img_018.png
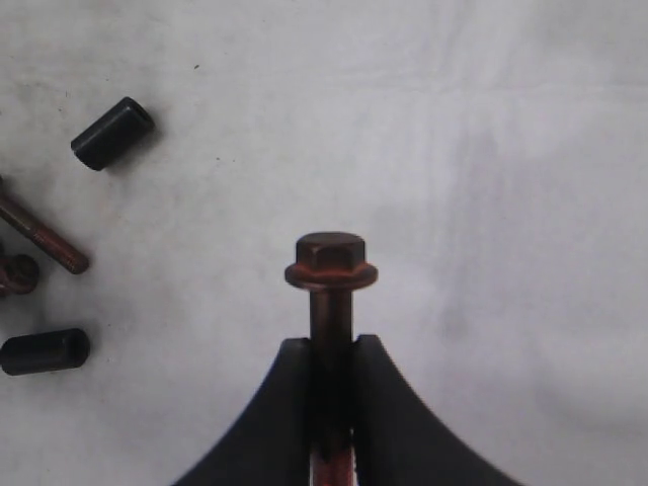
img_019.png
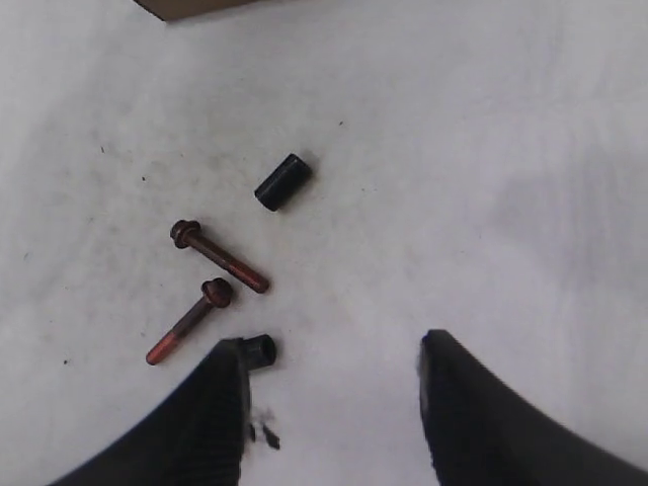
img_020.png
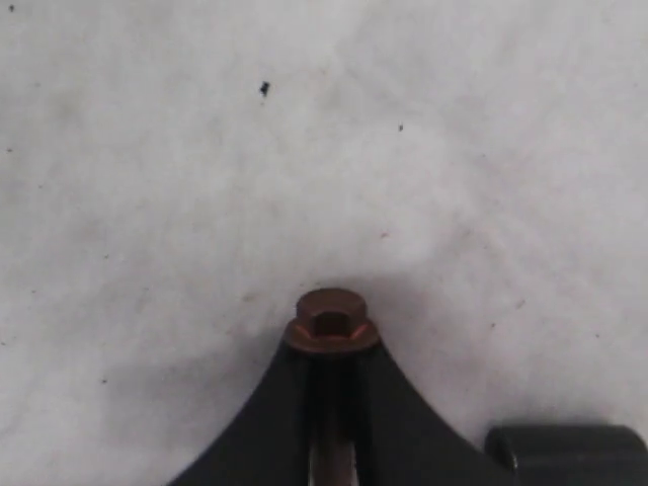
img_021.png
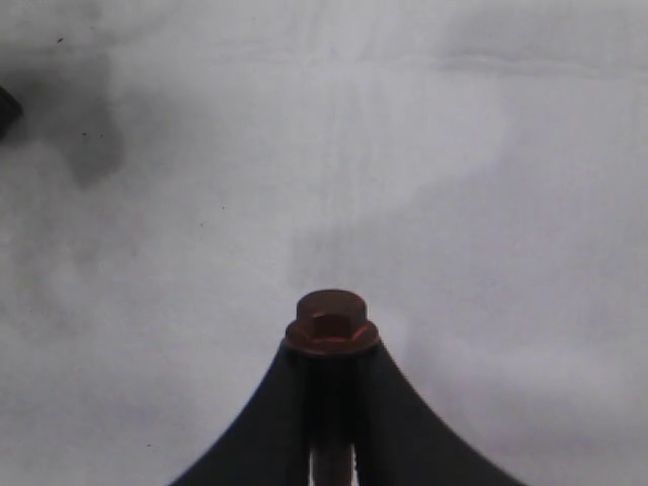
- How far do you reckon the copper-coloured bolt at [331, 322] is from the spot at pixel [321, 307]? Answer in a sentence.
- The spot at pixel [321, 307] lies at a distance from the copper-coloured bolt at [331, 322] of about 0.4 centimeters.
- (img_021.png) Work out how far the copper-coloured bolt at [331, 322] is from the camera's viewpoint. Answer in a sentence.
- The camera is separated from the copper-coloured bolt at [331, 322] by 10.0 centimeters.
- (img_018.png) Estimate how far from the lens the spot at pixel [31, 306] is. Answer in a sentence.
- The camera sees the spot at pixel [31, 306] at a depth of 23.0 centimeters.
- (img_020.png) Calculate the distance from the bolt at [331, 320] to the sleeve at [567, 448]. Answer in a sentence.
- The vector from the bolt at [331, 320] to the sleeve at [567, 448] has a length of 6.3 centimeters.
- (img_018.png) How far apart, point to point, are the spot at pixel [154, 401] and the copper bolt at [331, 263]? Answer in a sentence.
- As the crow flies, the spot at pixel [154, 401] to the copper bolt at [331, 263] is 16.1 centimeters.
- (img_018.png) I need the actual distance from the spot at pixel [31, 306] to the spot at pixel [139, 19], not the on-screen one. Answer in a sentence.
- Going straight from the spot at pixel [31, 306] to the spot at pixel [139, 19] covers 13.8 centimeters.
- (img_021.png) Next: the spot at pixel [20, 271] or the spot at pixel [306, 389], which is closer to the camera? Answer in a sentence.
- Looking at the spot at pixel [20, 271] and the spot at pixel [306, 389], what sits nearer the lens is the spot at pixel [306, 389].
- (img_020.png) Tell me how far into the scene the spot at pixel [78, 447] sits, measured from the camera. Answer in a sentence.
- Judging by eye, the spot at pixel [78, 447] is 11.1 centimeters from the camera.
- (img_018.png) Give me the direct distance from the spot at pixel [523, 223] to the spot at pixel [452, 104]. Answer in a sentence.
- Measured in 3D, the distance from the spot at pixel [523, 223] to the spot at pixel [452, 104] is 5.4 centimeters.
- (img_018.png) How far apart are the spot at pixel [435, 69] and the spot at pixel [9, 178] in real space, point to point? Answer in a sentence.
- From the spot at pixel [435, 69] to the spot at pixel [9, 178] it is 19.7 centimeters.
